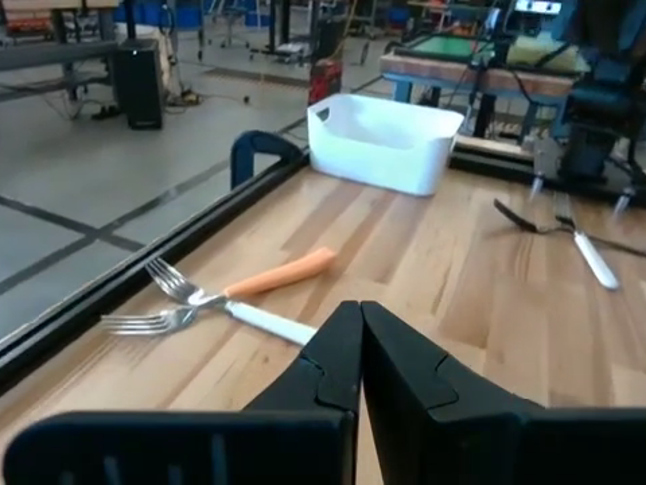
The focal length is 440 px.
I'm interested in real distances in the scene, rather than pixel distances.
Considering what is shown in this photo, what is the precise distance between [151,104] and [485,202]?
3412mm

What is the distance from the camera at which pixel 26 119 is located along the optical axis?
3444 millimetres

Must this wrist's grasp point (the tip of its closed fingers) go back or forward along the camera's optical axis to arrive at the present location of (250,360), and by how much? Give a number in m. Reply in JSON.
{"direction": "forward", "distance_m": 0.201}

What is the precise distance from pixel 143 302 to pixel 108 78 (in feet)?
13.224

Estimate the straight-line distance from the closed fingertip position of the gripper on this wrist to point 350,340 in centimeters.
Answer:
3.0

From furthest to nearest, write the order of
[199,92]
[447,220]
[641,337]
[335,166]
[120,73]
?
[199,92] → [120,73] → [335,166] → [447,220] → [641,337]

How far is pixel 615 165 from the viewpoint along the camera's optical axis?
615 mm

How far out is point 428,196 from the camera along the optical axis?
57.3 cm

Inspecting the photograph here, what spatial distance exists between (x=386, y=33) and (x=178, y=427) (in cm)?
573.0

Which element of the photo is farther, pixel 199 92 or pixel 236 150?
pixel 199 92

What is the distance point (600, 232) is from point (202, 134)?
329.8 cm

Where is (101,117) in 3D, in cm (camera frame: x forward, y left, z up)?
(360.7, 184.0, 103.4)

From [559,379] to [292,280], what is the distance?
8.75 inches

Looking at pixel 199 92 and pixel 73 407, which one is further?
pixel 199 92

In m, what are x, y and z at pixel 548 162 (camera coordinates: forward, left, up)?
(0.636, -0.329, 0.117)

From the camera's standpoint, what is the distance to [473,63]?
4.951ft

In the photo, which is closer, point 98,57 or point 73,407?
point 73,407

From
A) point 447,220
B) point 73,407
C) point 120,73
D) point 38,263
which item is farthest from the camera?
point 120,73

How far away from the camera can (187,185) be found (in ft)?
8.810

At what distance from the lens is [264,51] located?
537.4 centimetres

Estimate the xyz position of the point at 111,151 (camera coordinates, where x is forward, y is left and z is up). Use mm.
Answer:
(3043, 1485, 636)

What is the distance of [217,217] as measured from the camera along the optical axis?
45.7cm

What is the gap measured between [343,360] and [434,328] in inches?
11.73

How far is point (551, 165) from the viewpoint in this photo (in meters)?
0.632

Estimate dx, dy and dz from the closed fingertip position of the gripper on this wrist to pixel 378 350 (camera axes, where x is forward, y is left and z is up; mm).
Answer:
(-29, 0, 0)

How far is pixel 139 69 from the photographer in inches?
129.86

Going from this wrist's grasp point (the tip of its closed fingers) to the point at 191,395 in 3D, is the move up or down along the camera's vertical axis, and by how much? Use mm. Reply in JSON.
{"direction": "down", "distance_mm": 79}
